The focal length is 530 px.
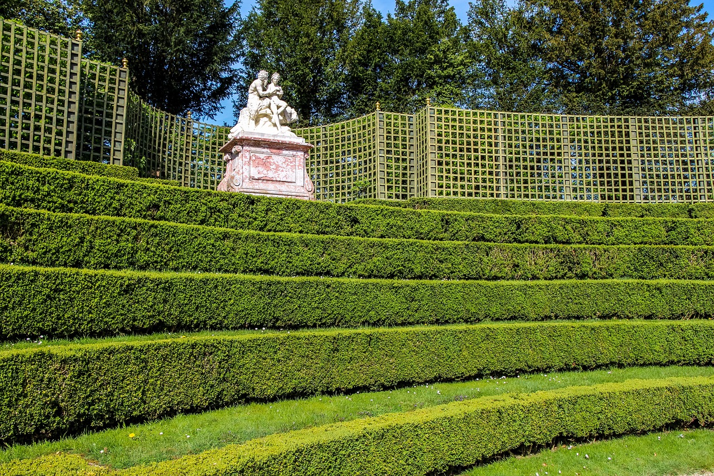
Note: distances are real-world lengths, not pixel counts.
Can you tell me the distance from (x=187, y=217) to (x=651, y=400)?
723 cm

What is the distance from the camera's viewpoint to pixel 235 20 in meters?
25.6

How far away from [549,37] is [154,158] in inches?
781

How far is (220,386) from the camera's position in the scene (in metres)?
6.15

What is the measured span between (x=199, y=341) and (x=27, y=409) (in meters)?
1.76

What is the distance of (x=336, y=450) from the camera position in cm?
486

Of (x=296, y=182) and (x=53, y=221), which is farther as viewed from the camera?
(x=296, y=182)

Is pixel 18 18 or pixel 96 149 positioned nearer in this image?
pixel 96 149

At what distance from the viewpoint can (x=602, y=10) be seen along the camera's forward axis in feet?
81.9

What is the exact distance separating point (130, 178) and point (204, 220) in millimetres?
2461

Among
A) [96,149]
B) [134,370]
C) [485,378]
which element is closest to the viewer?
[134,370]

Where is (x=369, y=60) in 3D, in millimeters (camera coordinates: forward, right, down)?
(27672, 654, -9249)

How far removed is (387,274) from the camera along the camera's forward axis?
355 inches

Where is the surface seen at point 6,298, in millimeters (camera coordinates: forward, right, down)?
(5582, -3688, 634)

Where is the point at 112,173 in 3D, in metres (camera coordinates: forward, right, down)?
(9.91, -4.57, -1.20)

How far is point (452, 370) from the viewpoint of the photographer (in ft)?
25.6

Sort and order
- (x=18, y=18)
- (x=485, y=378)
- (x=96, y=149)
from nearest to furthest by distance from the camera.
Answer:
(x=485, y=378), (x=96, y=149), (x=18, y=18)

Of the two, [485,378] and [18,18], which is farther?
[18,18]

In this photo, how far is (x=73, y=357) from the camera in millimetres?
5203

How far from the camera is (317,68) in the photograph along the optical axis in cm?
2759

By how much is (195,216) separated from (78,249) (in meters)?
2.02

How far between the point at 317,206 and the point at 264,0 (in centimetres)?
2220

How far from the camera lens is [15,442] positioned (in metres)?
4.88
